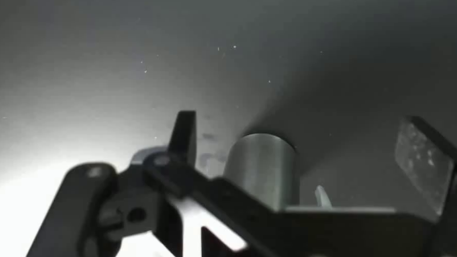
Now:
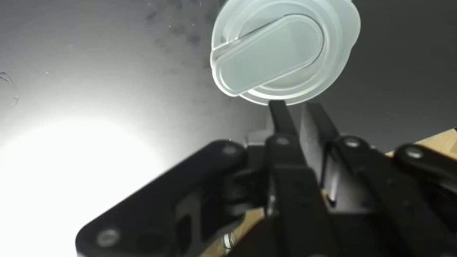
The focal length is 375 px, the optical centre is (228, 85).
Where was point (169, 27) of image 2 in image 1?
hidden
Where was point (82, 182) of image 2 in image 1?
out of view
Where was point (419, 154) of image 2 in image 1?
on the gripper
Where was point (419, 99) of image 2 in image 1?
out of view
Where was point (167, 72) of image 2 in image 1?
hidden
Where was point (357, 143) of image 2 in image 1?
on the gripper
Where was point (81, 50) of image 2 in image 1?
hidden
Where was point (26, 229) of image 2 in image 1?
out of view
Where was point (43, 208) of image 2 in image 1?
out of view
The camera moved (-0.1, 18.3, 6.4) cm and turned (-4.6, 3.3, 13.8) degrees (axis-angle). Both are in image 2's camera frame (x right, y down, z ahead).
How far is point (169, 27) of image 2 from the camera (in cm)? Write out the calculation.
Match in image 1: hidden, so can't triangulate
Estimated depth ≈ 47.8 cm
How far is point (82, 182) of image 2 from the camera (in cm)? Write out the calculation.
Match in image 1: out of view, so can't triangulate
Estimated depth ≈ 59.9 cm
